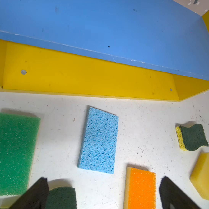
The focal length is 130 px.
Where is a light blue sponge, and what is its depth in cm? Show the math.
Position in the image: (99, 140)
Endpoints: (82, 137), (116, 143)
Size in the image = √((116 - 82)² + (143 - 137)²) = 35 px
Real size ≈ 7.7 cm
Distance from the camera = focal length × real size / size in the image = 130 × 7.7 / 35 = 28.6 cm
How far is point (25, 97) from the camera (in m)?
0.253
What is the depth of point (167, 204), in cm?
8.5
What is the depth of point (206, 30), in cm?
36.3
